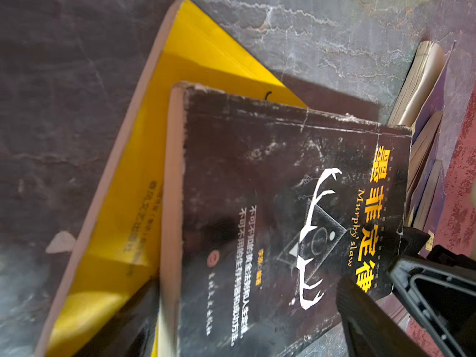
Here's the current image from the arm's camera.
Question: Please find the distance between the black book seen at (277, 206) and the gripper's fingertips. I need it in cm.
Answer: 3.7 centimeters.

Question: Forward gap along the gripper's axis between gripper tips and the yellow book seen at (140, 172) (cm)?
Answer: 1.0 centimeters.

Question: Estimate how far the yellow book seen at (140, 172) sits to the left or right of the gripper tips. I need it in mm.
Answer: 38 millimeters to the left.

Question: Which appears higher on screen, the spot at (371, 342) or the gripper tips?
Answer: The gripper tips.

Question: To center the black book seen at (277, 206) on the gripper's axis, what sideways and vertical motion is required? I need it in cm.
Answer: 1.5 centimeters to the right, 2.2 centimeters up.

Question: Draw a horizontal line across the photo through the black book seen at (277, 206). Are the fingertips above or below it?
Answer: Below.

